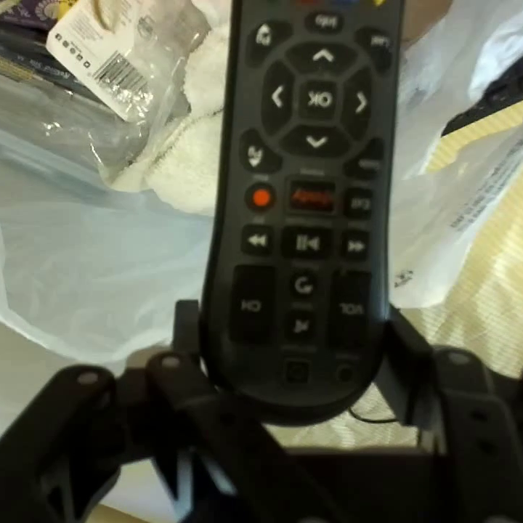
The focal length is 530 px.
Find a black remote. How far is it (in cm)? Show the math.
Pixel: (296, 284)
Endpoints: (217, 206), (387, 214)
Size in pixels = sqrt((387 - 217)^2 + (214 - 206)^2) = 170 px
Physical size: about 4.3 cm
Distance from the camera = focal length * physical size / size in pixels = 530 * 4.3 / 170 = 13.4 cm
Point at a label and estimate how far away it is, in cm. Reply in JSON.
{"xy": [122, 46], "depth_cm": 27.3}
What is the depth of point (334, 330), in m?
0.135
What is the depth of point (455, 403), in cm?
9.9
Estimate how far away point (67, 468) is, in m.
0.095
